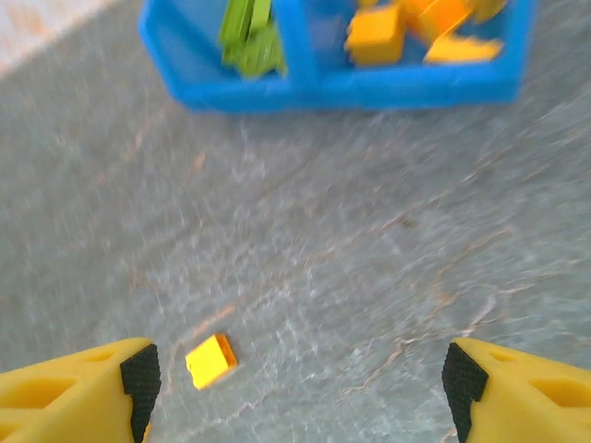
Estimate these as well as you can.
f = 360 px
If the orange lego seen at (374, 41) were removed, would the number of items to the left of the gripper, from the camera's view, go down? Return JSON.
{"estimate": "no"}
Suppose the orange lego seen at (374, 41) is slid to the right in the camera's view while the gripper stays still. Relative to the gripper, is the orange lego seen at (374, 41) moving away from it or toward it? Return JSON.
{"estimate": "away from it"}
